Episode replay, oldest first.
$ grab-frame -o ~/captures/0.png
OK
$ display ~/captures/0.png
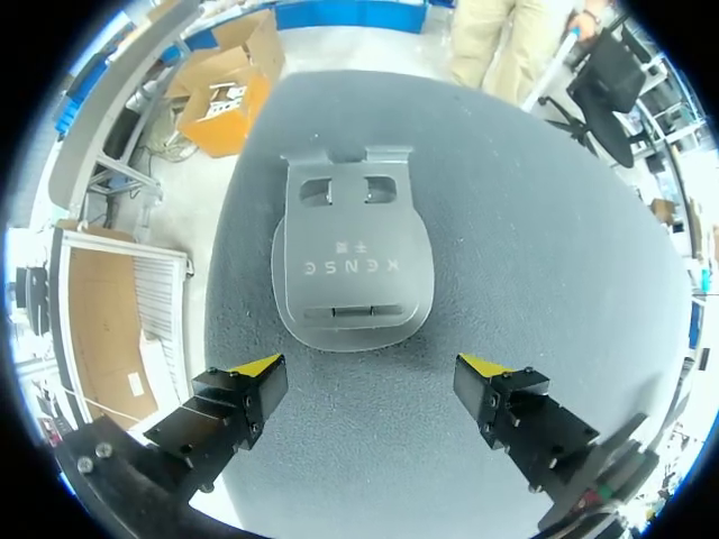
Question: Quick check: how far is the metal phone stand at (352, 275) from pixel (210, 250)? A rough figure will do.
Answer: Approx. 1.04 meters.

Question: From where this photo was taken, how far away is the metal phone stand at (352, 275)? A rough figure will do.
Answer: Approx. 0.10 meters.

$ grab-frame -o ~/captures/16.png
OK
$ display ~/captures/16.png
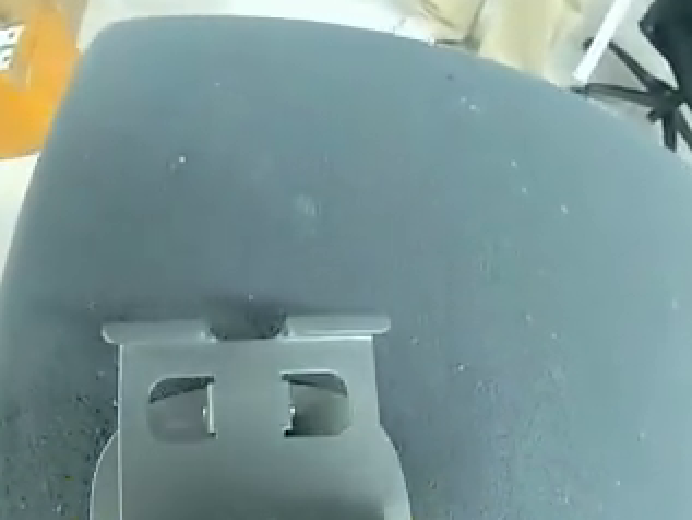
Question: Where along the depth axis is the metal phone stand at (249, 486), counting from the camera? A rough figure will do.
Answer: Approx. 0.09 meters.

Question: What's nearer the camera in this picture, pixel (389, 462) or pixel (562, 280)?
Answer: Pixel (389, 462).

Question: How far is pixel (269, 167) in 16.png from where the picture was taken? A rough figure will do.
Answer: Approx. 0.14 meters.

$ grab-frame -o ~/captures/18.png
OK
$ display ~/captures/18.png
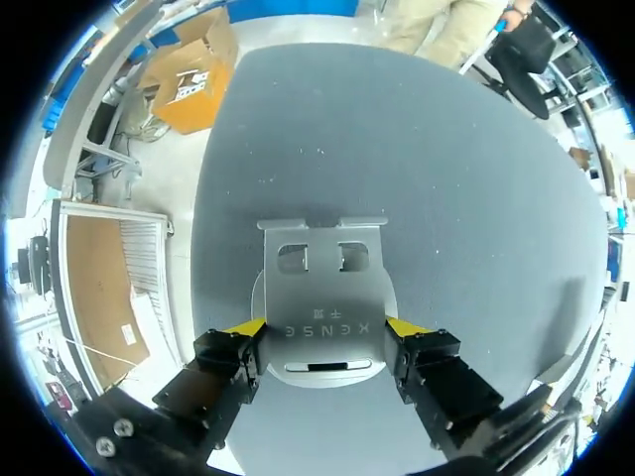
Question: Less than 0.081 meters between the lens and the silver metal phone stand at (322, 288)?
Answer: No.

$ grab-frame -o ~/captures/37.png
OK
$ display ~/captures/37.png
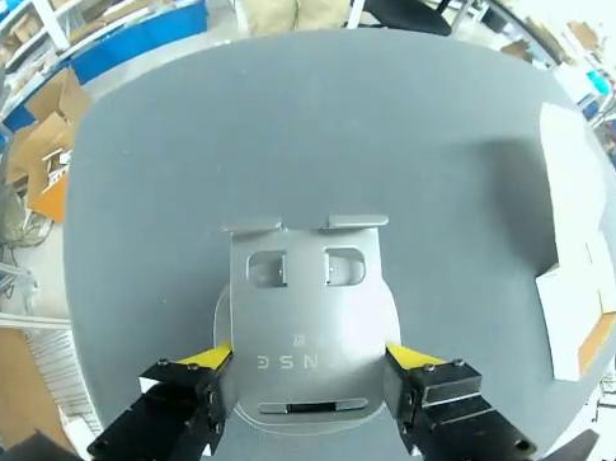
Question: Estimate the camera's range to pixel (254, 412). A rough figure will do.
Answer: Approx. 0.09 meters.

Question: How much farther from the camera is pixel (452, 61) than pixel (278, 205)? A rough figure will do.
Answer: Approx. 0.11 meters.

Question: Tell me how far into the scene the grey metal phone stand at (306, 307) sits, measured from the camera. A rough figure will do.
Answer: Approx. 0.10 meters.

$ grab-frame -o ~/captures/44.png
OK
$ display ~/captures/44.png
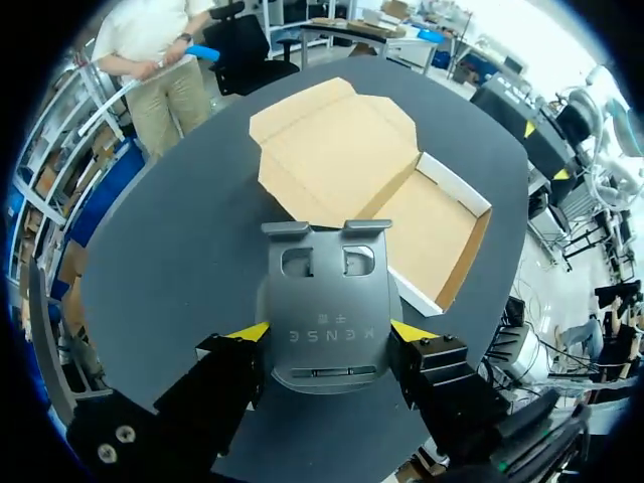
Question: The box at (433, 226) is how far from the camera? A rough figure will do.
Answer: Approx. 0.29 meters.

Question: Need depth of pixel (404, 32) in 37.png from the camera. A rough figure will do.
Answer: Approx. 0.35 meters.

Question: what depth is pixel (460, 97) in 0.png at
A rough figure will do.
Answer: Approx. 0.13 meters.

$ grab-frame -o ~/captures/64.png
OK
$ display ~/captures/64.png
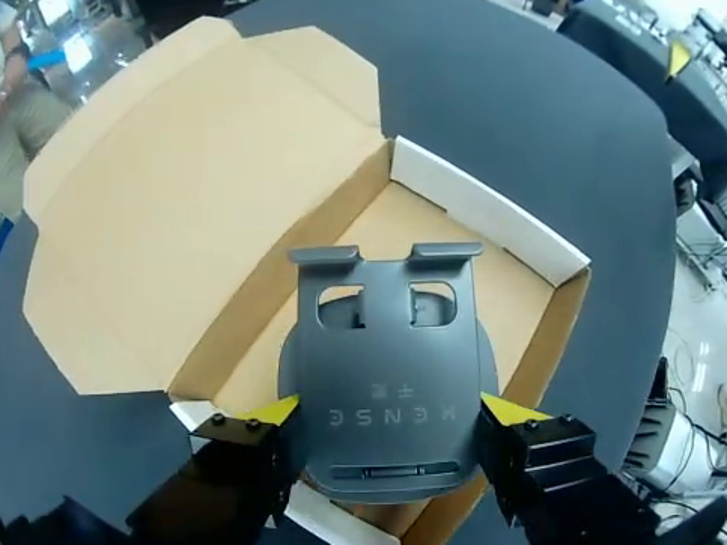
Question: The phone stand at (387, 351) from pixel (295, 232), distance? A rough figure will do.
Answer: Approx. 0.09 meters.

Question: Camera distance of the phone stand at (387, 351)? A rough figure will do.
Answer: Approx. 0.10 meters.

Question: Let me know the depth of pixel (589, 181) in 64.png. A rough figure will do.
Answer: Approx. 0.23 meters.

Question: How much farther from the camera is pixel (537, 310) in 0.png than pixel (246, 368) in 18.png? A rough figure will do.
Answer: 0.05 meters.

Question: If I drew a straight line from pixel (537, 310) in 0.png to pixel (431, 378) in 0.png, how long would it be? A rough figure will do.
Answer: Approx. 0.08 meters.

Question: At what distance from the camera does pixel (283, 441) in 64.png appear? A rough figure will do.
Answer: Approx. 0.09 meters.

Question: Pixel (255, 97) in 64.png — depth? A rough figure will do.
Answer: Approx. 0.17 meters.

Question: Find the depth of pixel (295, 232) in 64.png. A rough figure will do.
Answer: Approx. 0.17 meters.

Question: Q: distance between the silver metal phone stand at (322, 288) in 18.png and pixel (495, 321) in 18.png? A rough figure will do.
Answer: Approx. 0.20 meters.

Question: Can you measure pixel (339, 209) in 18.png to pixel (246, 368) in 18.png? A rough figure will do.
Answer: Approx. 0.12 meters.

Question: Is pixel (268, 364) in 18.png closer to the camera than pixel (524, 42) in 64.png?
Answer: Yes.

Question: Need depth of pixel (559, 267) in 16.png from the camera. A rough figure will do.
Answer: Approx. 0.16 meters.

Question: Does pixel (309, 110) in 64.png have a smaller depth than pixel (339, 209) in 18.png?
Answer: No.

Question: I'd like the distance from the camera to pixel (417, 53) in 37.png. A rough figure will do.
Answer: Approx. 0.33 meters.

